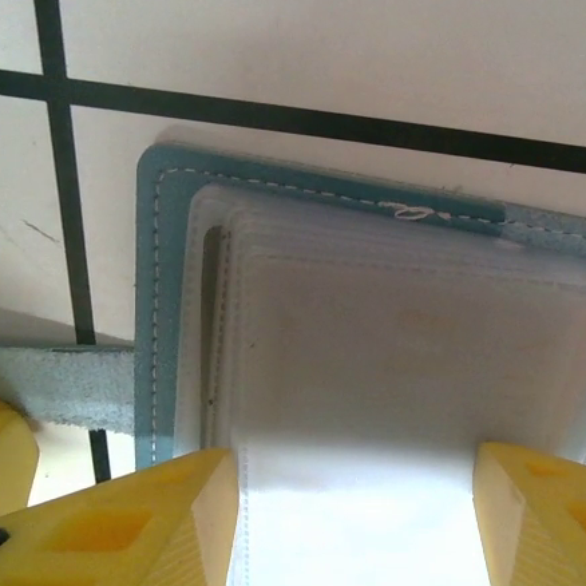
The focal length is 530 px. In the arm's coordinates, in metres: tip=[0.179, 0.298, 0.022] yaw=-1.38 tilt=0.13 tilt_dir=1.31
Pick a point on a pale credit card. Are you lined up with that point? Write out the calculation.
Pale credit card: at (424, 368)
Going straight down, the gripper lands at: (355, 475)
Gap right in the image: about 0.011 m
Gap up in the image: about 0.022 m
Image right, in the arm's axes = (cos(yaw), sin(yaw)) = (cos(-1.38), sin(-1.38)) = (0.190, -0.982)
Image up, in the arm's axes = (-sin(yaw), cos(yaw)) = (0.982, 0.190)
Move = gap right * image right + gap up * image up = 0.011 * (0.190, -0.982) + 0.022 * (0.982, 0.190) = (0.024, -0.007) m
Goal = tip + move = (0.179, 0.298) + (0.024, -0.007) = (0.203, 0.291) m
Length of the move = sqrt(0.024^2 + (-0.007)^2) = 0.025 m
Lined up (within 0.02 m)? 0.025 >= 0.02, so no
